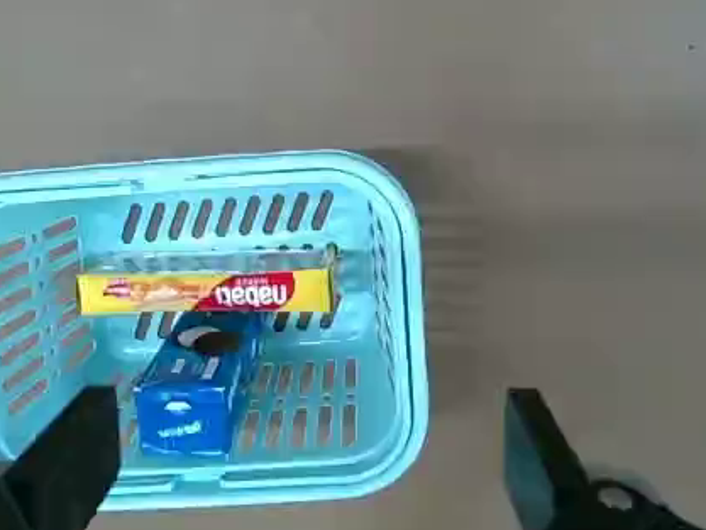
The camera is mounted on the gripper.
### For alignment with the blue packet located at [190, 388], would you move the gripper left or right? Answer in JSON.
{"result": "left"}

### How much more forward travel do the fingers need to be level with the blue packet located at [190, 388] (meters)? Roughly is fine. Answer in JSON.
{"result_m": 0.27}

